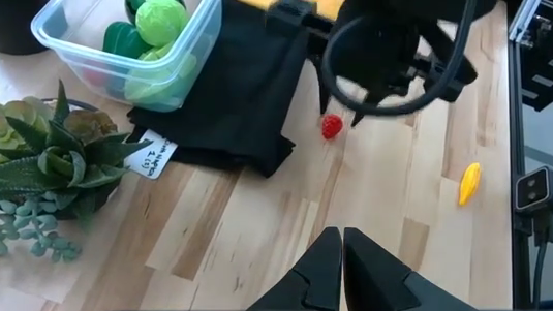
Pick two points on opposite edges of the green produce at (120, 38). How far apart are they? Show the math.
True size ≈ 4.7 cm
Edge pixels: (104, 34), (150, 45)
Apparent size = √((150 − 104)² + (45 − 34)²) = 47 px
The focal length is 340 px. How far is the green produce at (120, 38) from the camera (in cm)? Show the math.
Depth = focal length × true size ÷ apparent size = 340 × 4.7 ÷ 47 = 34.0 cm
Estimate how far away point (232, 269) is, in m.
0.31
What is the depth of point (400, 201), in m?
0.38
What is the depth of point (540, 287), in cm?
35.6
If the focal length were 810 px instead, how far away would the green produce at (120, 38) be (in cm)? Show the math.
Depth = focal length × true size ÷ apparent size = 810 × 4.7 ÷ 47 = 81.0 cm
